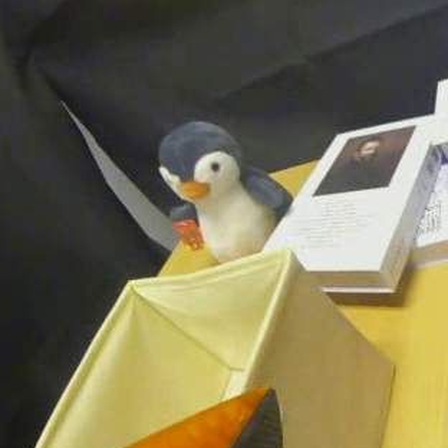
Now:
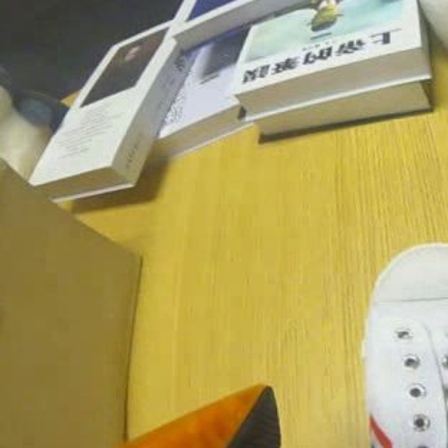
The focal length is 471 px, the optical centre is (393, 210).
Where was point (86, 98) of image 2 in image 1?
[320, 186]
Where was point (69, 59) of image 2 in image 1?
[284, 137]
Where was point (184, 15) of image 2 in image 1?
[445, 119]
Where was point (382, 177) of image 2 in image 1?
out of view
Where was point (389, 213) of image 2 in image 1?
out of view
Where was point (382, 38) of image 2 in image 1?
out of view
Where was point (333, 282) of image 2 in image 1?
out of view
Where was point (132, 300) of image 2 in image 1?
[383, 408]
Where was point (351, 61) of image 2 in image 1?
out of view
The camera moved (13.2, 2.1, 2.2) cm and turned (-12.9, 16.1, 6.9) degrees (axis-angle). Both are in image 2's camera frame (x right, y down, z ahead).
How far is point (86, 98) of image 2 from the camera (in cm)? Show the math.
Match in image 1: (320, 186)
Lens distortion: too large to triangulate
Depth ≈ 49.8 cm
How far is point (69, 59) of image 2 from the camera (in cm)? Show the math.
Match in image 1: (284, 137)
Lens distortion: too large to triangulate
Depth ≈ 72.7 cm
